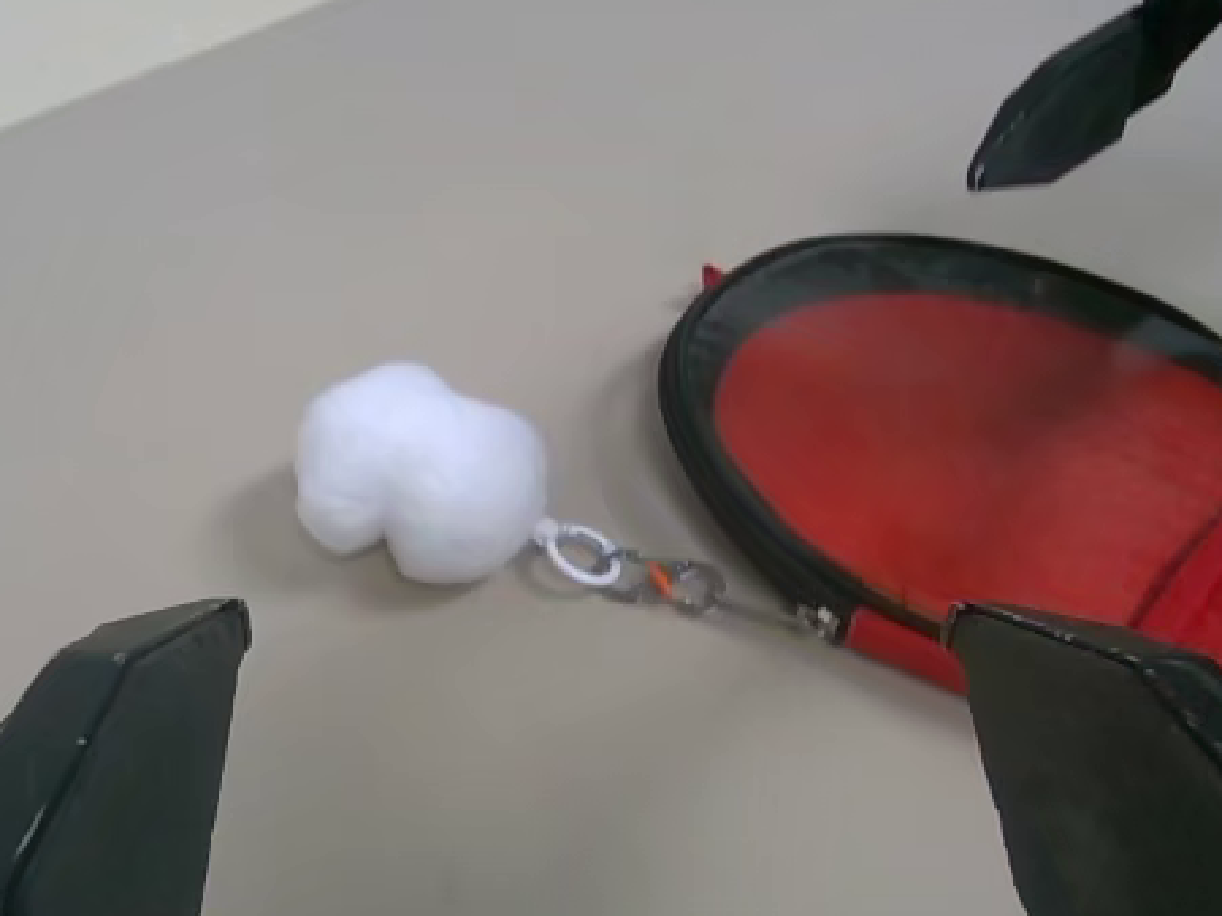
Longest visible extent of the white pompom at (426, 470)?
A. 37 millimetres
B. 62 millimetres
B
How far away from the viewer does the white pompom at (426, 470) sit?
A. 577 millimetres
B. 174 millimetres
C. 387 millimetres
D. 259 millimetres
D
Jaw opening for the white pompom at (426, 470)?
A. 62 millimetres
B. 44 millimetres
B
